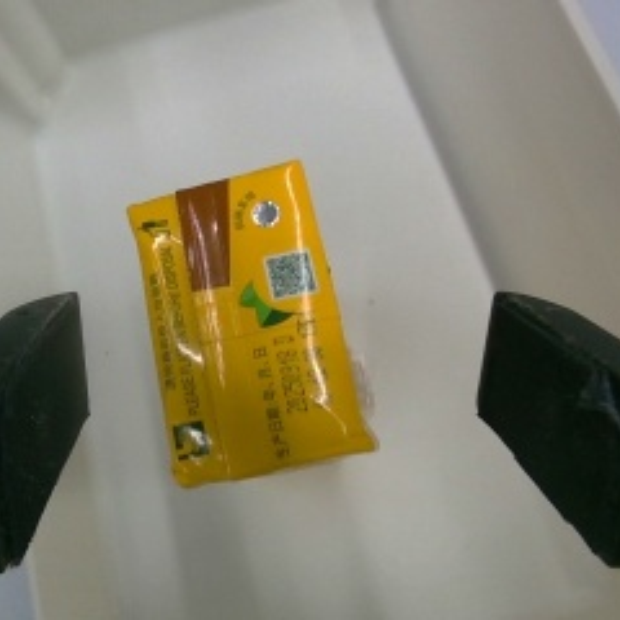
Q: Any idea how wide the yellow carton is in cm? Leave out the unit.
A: 3.7
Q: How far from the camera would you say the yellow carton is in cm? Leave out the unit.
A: 11.2
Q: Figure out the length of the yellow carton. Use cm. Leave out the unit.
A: 6.0
